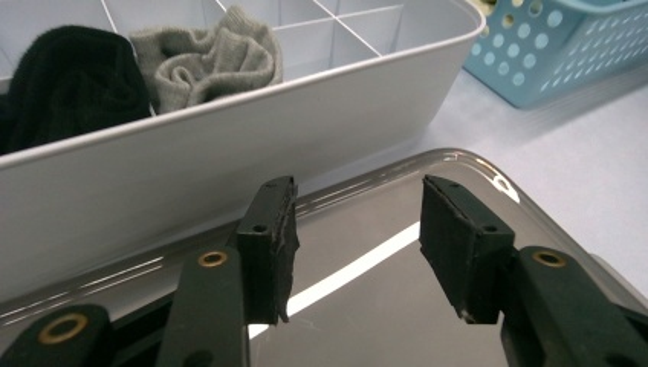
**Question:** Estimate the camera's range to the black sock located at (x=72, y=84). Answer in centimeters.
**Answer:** 13.2 centimeters.

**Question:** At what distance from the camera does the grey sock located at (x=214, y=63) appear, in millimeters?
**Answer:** 153 millimeters.

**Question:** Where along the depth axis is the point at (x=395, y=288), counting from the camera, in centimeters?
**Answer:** 16.1 centimeters.

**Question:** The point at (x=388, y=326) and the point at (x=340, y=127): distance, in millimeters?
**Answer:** 96 millimeters.

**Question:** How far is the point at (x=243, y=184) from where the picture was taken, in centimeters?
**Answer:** 16.1 centimeters.

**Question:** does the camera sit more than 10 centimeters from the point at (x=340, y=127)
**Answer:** Yep.

